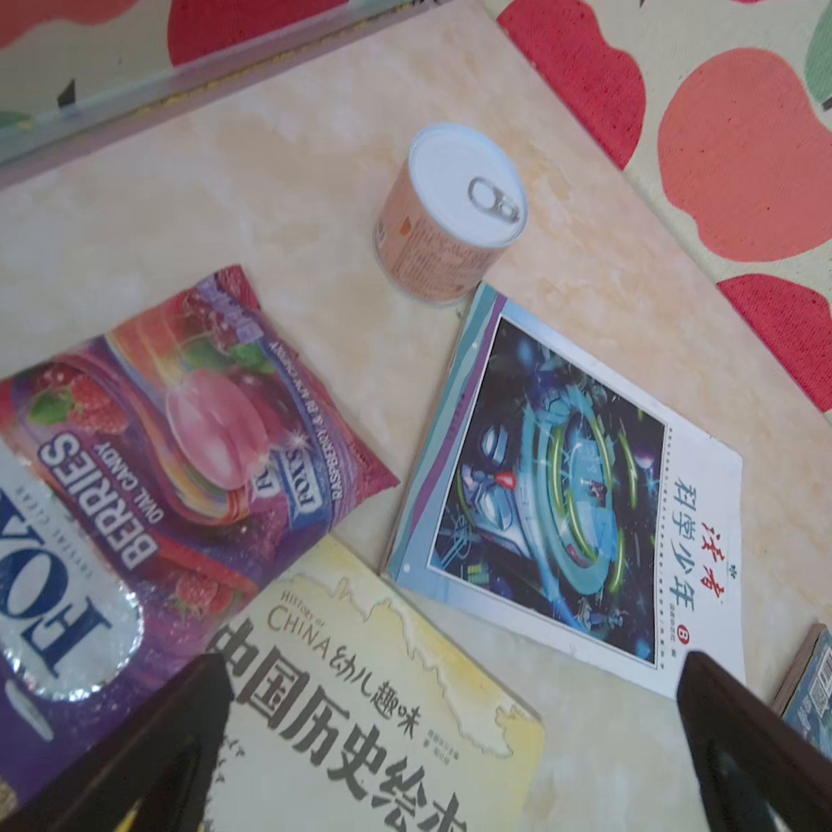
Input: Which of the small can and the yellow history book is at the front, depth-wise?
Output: yellow history book
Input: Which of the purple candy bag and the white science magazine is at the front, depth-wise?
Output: purple candy bag
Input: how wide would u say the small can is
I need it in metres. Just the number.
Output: 0.074
